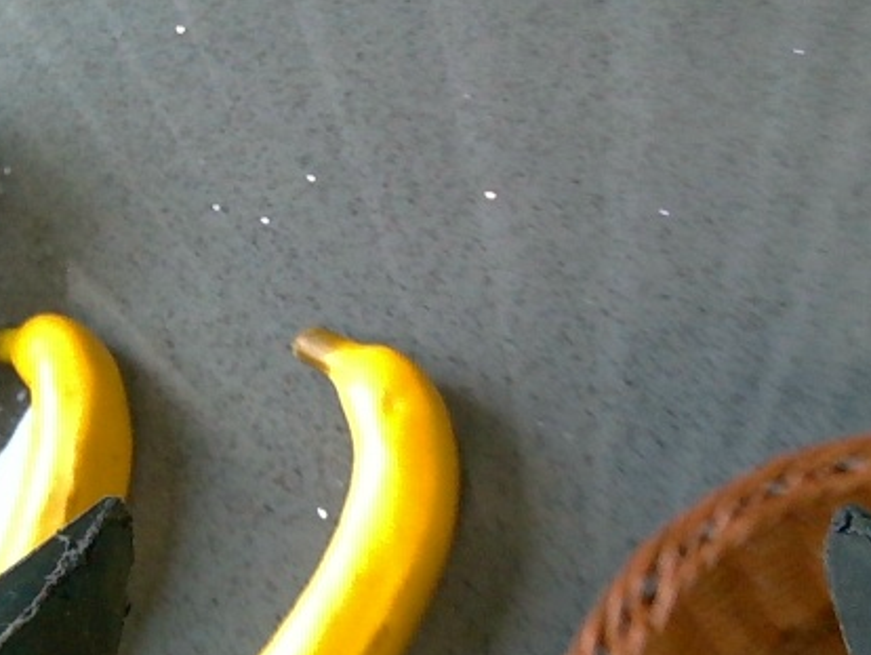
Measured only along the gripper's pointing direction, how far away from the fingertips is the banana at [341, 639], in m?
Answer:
0.115 m.
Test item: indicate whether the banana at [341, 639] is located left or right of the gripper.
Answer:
Left.
